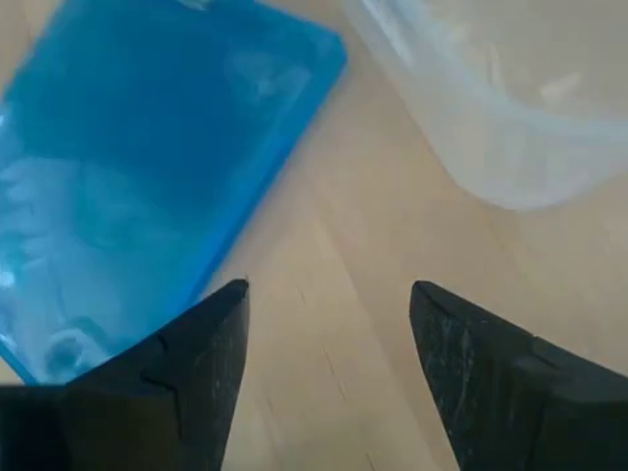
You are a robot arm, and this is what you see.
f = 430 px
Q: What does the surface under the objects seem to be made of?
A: Light wood
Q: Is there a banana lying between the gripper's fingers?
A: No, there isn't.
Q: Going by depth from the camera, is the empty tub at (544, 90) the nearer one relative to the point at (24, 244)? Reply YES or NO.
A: YES
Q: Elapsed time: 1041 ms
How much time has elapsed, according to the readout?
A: 1041 ms
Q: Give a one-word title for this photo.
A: Tabletop
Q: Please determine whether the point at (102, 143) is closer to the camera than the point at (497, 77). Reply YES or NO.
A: NO
